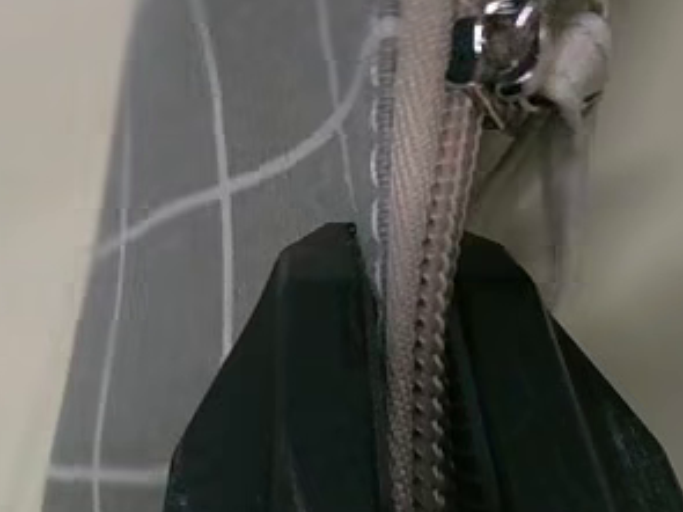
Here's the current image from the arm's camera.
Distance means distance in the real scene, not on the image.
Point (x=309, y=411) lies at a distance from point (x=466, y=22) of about 37 mm.
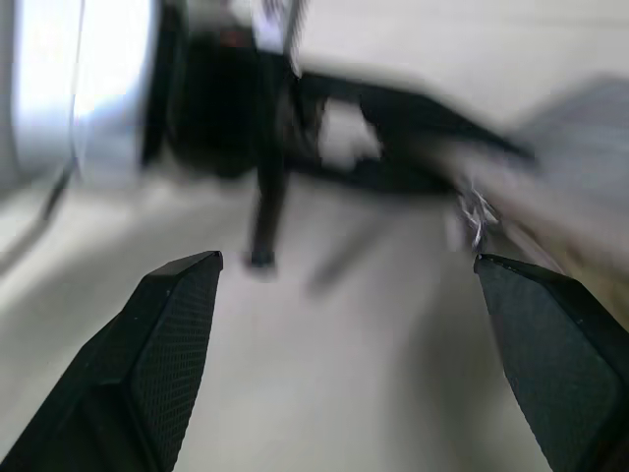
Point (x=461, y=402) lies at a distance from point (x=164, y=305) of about 89 mm.
